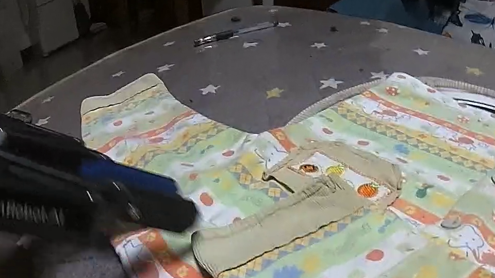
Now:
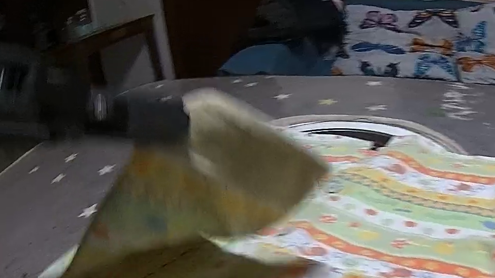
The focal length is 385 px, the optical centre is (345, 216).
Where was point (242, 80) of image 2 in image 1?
[369, 23]
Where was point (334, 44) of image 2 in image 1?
[448, 8]
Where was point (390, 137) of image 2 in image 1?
out of view
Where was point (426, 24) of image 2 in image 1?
out of view
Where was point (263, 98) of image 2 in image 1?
[399, 49]
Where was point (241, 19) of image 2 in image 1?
out of view
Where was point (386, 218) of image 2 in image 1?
out of view
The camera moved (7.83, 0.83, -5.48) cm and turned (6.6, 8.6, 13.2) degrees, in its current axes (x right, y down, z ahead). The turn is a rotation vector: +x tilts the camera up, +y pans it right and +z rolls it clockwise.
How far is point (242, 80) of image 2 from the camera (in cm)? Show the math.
Match in image 1: (369, 23)
Lens distortion: too large to triangulate
Depth by eye ≈ 67.1 cm
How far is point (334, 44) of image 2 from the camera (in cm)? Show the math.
Match in image 1: (448, 8)
Lens distortion: too large to triangulate
Depth by eye ≈ 184.4 cm
